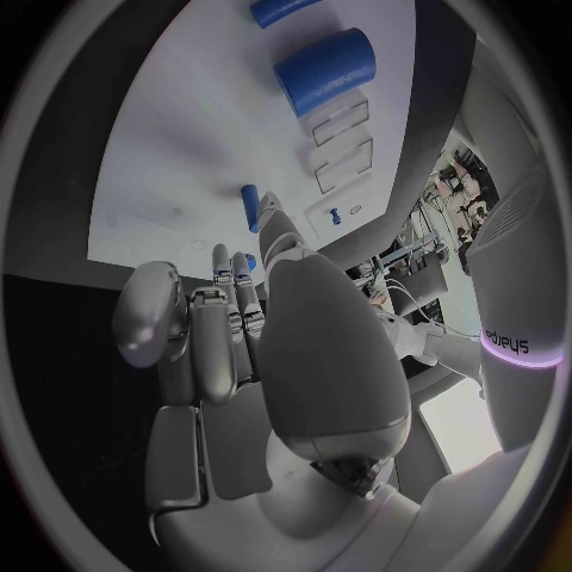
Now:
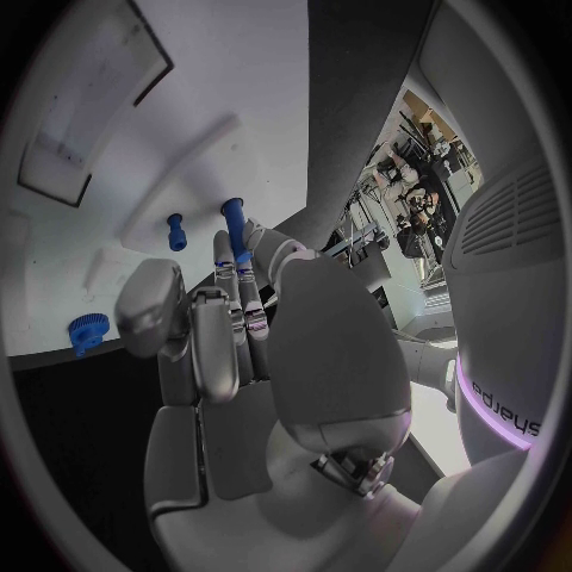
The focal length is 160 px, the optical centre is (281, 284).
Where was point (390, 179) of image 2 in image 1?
[452, 188]
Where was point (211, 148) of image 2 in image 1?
[360, 184]
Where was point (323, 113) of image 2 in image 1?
[402, 167]
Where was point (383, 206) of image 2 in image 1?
[445, 217]
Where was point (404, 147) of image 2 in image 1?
[465, 155]
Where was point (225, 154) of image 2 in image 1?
[363, 186]
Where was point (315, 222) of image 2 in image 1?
[387, 225]
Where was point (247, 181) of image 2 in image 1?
[364, 198]
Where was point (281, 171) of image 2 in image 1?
[379, 194]
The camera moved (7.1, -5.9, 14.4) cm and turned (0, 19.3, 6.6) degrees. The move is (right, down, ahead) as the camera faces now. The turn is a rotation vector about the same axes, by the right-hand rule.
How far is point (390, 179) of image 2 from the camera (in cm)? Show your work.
In image 1: (452, 188)
Lens distortion: too large to triangulate
Estimated depth: about 207.0 cm
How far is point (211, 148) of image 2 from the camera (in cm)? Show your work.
In image 1: (360, 184)
Lens distortion: too large to triangulate
Estimated depth: about 7.9 cm
